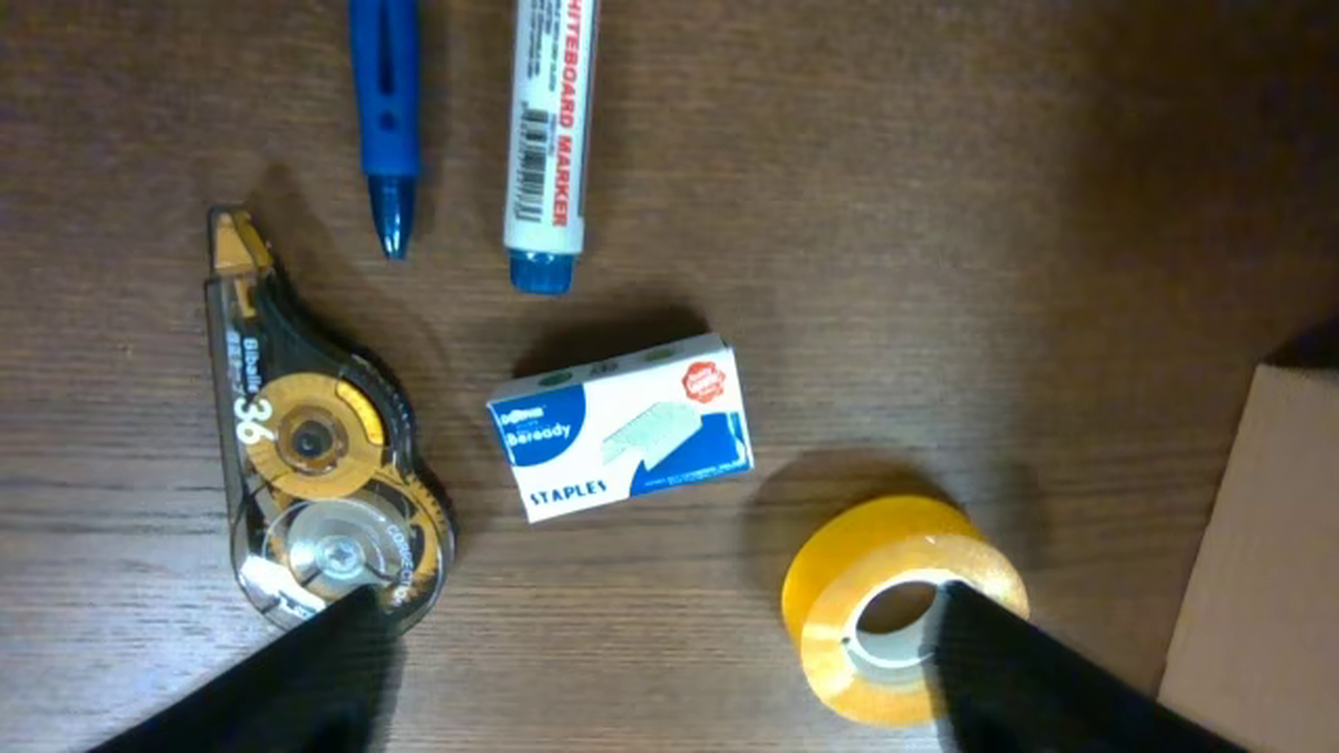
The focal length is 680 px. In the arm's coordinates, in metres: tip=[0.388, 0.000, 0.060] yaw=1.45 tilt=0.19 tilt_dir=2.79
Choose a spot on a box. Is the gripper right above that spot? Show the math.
Box: pixel (620, 427)
Going straight down, the gripper lands at: (655, 466)
Offset right in the picture ≈ -0.007 m
Offset up in the picture ≈ 0.009 m
Picture right, in the arm's axes = (cos(yaw), sin(yaw)) = (cos(1.45), sin(1.45)) = (0.121, 0.993)
Picture up, in the arm's axes = (-sin(yaw), cos(yaw)) = (-0.993, 0.121)
Move = offset right × picture right + offset up × picture up = -0.007 × (0.121, 0.993) + 0.009 × (-0.993, 0.121) = (-0.010, -0.006) m
Target = tip + move = (0.388, 0.000) + (-0.010, -0.006) = (0.378, -0.006) m
Length of the move = √((-0.010)² + (-0.006)²) = 0.012 m
Lined up (within 0.02 m)? 0.012 < 0.02, so yes
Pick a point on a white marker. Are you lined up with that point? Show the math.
White marker: pixel (551, 145)
Going straight down, the gripper lands at: (655, 466)
Offset right in the picture ≈ -0.020 m
Offset up in the picture ≈ 0.066 m
Picture right, in the arm's axes = (cos(yaw), sin(yaw)) = (cos(1.45), sin(1.45)) = (0.121, 0.993)
Picture up, in the arm's axes = (-sin(yaw), cos(yaw)) = (-0.993, 0.121)
Move = offset right × picture right + offset up × picture up = -0.020 × (0.121, 0.993) + 0.066 × (-0.993, 0.121) = (-0.068, -0.012) m
Target = tip + move = (0.388, 0.000) + (-0.068, -0.012) = (0.320, -0.012) m
Length of the move = √((-0.068)² + (-0.012)²) = 0.069 m
Lined up (within 0.02 m)? 0.069 ≥ 0.02, so no
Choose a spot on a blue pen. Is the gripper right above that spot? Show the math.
Blue pen: pixel (383, 149)
Going straight down, the gripper lands at: (655, 466)
Offset right in the picture ≈ -0.053 m
Offset up in the picture ≈ 0.066 m
Picture right, in the arm's axes = (cos(yaw), sin(yaw)) = (cos(1.45), sin(1.45)) = (0.121, 0.993)
Picture up, in the arm's axes = (-sin(yaw), cos(yaw)) = (-0.993, 0.121)
Move = offset right × picture right + offset up × picture up = -0.053 × (0.121, 0.993) + 0.066 × (-0.993, 0.121) = (-0.072, -0.045) m
Target = tip + move = (0.388, 0.000) + (-0.072, -0.045) = (0.316, -0.045) m
Length of the move = √((-0.072)² + (-0.045)²) = 0.085 m
Lined up (within 0.02 m)? 0.085 ≥ 0.02, so no
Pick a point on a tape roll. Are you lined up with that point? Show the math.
Tape roll: pixel (900, 542)
Going straight down, the gripper lands at: (655, 466)
Offset right in the picture ≈ 0.056 m
Offset up in the picture ≈ -0.019 m
Picture right, in the arm's axes = (cos(yaw), sin(yaw)) = (cos(1.45), sin(1.45)) = (0.121, 0.993)
Picture up, in the arm's axes = (-sin(yaw), cos(yaw)) = (-0.993, 0.121)
Move = offset right × picture right + offset up × picture up = 0.056 × (0.121, 0.993) + (-0.019) × (-0.993, 0.121) = (0.026, 0.053) m
Target = tip + move = (0.388, 0.000) + (0.026, 0.053) = (0.414, 0.053) m
Length of the move = √(0.026² + 0.053²) = 0.059 m
Lined up (within 0.02 m)? 0.059 ≥ 0.02, so no
